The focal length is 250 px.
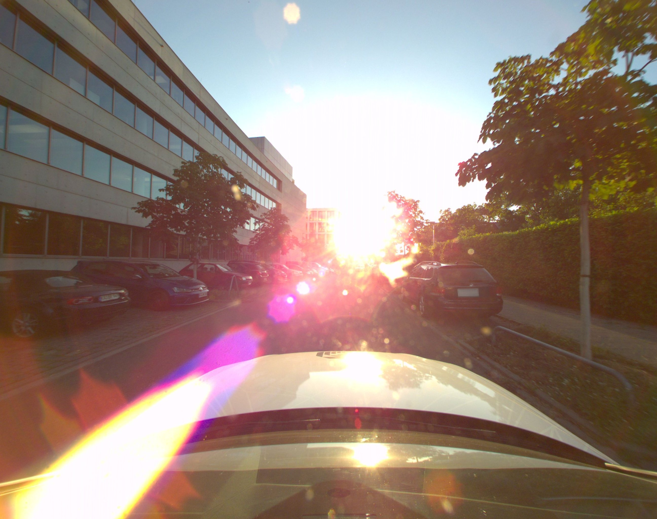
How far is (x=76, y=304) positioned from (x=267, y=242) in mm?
16409

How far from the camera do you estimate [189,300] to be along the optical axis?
7612 mm

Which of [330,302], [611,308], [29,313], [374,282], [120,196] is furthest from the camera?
[374,282]

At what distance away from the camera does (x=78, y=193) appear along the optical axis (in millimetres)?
10627

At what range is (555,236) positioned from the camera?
24.0 feet

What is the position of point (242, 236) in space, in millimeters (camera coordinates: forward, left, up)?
(26097, 9638, 2253)

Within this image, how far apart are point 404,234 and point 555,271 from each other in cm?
571

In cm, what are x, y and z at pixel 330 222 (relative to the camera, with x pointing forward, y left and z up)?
(7270, 76, 1044)

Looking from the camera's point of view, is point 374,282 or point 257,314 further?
point 374,282

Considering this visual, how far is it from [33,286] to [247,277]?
8373 mm

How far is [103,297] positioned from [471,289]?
8.19m

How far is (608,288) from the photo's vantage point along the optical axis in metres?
5.97

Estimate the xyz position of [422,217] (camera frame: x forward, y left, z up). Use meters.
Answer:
(12.84, -4.68, 2.08)

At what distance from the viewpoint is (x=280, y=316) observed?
698 centimetres

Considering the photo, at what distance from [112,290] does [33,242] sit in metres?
28.0

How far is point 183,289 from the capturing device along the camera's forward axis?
765 centimetres

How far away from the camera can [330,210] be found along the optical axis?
72.8 m

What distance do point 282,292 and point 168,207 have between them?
6193 mm

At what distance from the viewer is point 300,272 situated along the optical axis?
23.4 metres

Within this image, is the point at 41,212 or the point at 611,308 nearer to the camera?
the point at 611,308

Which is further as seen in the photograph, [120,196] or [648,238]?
[120,196]

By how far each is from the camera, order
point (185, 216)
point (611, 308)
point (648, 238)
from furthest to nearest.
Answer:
1. point (185, 216)
2. point (611, 308)
3. point (648, 238)

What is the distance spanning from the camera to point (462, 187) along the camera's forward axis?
13.6 ft
